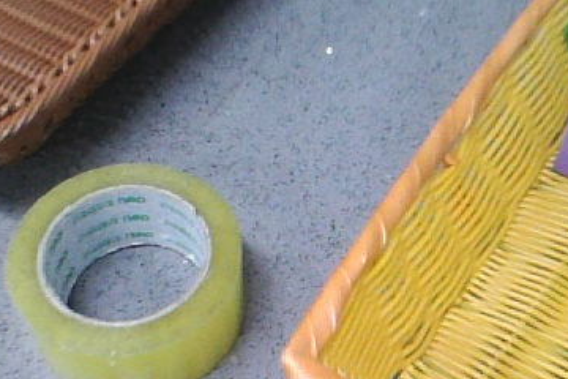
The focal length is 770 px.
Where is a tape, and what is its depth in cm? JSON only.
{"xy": [114, 207], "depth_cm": 39.3}
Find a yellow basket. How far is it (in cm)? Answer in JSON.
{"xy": [556, 321], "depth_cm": 37.4}
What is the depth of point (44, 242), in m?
0.367
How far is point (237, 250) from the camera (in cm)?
36.1
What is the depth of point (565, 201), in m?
0.417
